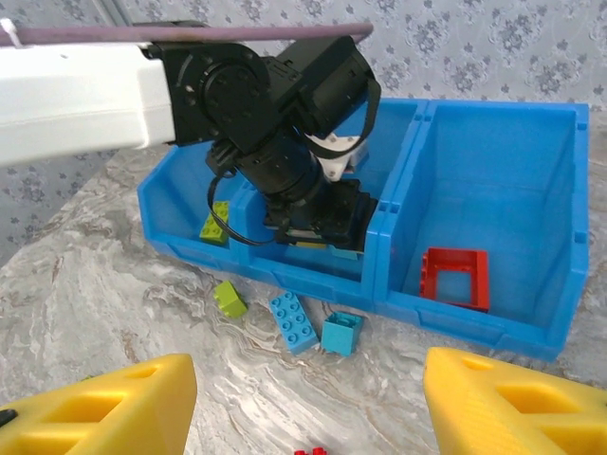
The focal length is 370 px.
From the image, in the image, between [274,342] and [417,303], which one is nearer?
[417,303]

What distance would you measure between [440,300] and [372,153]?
21.7cm

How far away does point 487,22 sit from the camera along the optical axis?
1.640 feet

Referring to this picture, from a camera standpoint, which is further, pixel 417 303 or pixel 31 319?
pixel 31 319

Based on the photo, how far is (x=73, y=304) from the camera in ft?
1.66

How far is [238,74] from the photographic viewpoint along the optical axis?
0.713 feet

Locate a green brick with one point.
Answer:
(215, 222)

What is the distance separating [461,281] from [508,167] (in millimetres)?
152

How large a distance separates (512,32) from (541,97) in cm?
10.9

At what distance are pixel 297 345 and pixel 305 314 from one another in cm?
3.4

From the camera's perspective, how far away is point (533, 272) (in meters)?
0.38

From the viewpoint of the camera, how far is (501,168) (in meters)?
0.43

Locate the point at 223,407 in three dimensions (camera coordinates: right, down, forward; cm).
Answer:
(-8.2, 18.0, 37.0)

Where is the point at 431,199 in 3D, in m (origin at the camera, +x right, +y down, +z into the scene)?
(0.160, -0.036, 0.470)

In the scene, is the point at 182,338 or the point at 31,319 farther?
the point at 31,319

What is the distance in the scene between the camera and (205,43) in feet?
0.68

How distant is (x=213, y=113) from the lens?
0.22m

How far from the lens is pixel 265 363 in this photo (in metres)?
0.39

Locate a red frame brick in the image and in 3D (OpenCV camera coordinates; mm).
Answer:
(457, 277), at (163, 53, 393)
